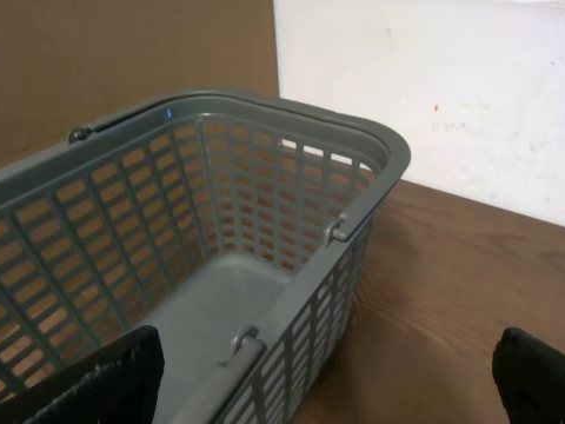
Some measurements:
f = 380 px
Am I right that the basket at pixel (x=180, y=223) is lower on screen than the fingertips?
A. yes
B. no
B
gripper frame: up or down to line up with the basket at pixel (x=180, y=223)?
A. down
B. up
A
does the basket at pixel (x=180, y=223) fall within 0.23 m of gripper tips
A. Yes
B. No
B
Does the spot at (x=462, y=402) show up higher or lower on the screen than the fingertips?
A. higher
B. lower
B
